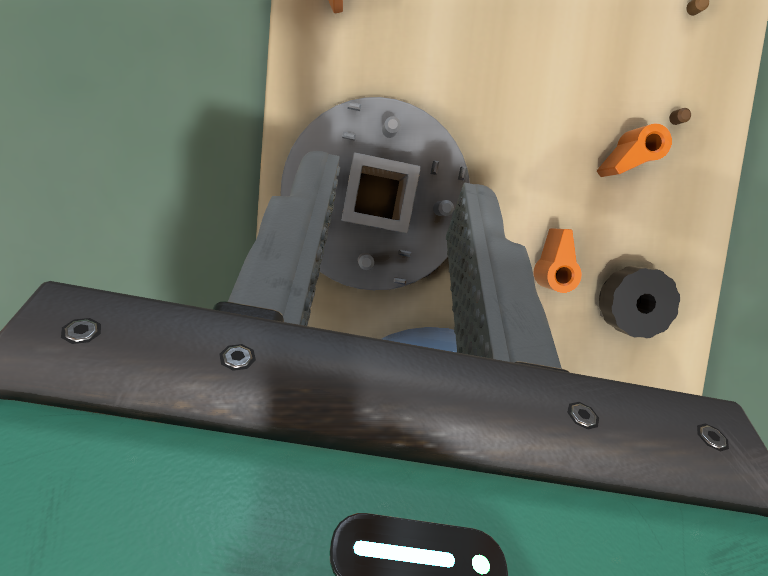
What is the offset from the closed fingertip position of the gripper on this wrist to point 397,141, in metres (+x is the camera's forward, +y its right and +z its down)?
(0.050, 0.002, -0.031)

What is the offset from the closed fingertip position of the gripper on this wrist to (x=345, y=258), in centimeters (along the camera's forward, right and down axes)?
(5.4, -1.9, 1.6)

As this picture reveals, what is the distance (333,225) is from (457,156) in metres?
0.058

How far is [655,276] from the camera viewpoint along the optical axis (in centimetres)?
22.0

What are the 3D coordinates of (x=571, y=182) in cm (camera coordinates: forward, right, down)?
(22.8, 8.1, -4.6)

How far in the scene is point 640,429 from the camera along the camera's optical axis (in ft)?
0.254

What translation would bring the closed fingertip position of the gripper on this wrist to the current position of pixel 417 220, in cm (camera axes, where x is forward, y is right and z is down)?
(5.4, 1.0, 0.0)

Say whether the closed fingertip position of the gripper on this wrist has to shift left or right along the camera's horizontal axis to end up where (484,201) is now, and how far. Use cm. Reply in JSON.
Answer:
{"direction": "right", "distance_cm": 2.5}

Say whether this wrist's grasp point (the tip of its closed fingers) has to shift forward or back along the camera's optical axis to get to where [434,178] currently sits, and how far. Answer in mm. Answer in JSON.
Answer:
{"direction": "forward", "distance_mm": 53}

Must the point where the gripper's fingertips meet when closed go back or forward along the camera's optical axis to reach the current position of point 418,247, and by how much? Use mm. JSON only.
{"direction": "forward", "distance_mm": 56}

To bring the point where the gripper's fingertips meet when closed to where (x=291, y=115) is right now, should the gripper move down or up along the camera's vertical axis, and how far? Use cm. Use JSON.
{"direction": "up", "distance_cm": 4.2}

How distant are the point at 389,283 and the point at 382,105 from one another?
0.072m

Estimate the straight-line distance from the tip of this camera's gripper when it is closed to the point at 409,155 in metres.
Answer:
0.057

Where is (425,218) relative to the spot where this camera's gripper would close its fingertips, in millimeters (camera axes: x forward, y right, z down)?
(55, 14, -1)

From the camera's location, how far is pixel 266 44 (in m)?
0.219

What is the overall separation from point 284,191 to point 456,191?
7.0cm

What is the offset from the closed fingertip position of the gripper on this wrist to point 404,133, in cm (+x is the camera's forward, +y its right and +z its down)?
(4.9, 0.5, -3.4)

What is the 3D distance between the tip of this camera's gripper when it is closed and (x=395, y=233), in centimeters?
5.5

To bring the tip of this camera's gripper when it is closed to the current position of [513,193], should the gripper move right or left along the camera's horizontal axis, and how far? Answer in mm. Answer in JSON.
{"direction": "right", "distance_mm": 52}

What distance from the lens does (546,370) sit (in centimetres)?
8.3
